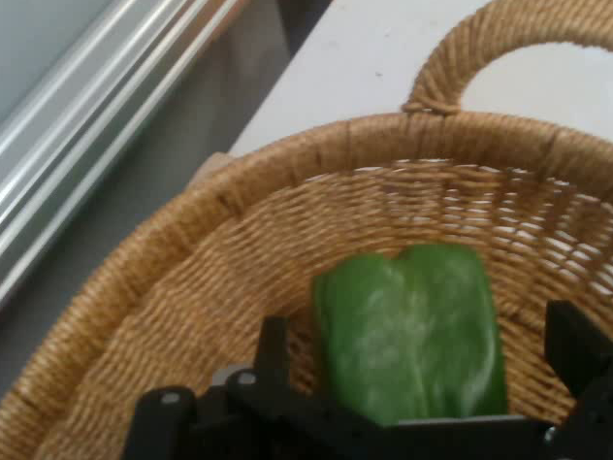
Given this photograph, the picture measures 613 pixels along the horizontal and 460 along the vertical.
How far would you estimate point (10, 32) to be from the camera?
34.5 cm

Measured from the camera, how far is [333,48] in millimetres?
352

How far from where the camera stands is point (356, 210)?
25.0cm

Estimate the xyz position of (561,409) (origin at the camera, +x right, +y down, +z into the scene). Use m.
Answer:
(0.099, 0.070, 0.231)

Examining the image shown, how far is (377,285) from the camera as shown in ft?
0.655

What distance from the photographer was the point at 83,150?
333 mm

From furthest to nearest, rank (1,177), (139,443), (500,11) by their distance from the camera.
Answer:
(1,177) → (500,11) → (139,443)

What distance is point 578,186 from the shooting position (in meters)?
0.228

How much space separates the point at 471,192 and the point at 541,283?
1.89 inches

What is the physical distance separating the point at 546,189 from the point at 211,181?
13.2 cm

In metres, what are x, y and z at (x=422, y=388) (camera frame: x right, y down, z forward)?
(0.036, 0.049, 0.184)

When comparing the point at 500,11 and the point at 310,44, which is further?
the point at 310,44

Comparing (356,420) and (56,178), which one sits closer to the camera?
(356,420)

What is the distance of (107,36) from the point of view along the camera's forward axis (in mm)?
364

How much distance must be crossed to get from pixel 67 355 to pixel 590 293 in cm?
20.1

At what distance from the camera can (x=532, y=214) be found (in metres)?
0.242

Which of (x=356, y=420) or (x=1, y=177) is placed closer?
(x=356, y=420)

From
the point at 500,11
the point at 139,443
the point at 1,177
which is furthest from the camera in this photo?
the point at 1,177

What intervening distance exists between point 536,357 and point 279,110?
0.628 ft

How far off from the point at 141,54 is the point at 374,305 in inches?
9.43

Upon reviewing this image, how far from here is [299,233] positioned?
25.1 cm

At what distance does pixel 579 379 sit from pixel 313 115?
0.722ft

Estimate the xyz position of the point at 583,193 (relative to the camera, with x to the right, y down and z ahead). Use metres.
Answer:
(0.106, -0.014, 0.228)
